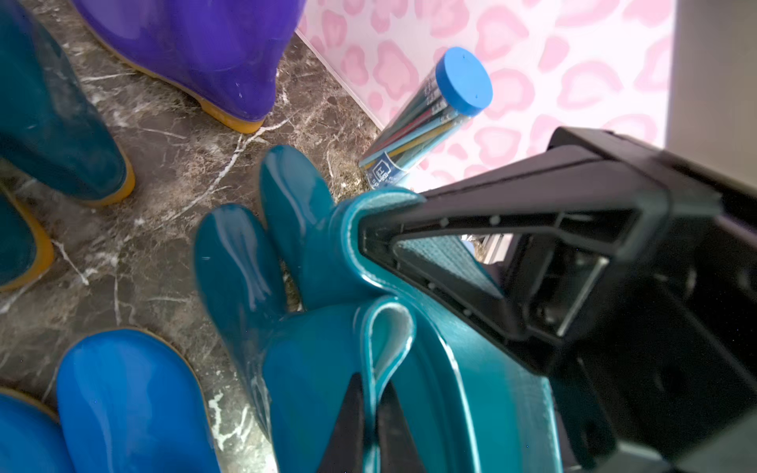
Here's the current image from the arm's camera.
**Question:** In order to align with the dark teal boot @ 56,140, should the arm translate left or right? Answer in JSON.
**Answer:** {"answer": "left"}

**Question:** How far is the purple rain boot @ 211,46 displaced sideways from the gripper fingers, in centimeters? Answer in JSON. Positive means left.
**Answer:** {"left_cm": 15.3}

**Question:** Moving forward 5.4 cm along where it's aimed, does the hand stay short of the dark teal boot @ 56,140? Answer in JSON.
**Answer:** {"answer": true}

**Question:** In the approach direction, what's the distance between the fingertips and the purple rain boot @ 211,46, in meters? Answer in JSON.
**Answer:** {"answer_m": 0.244}

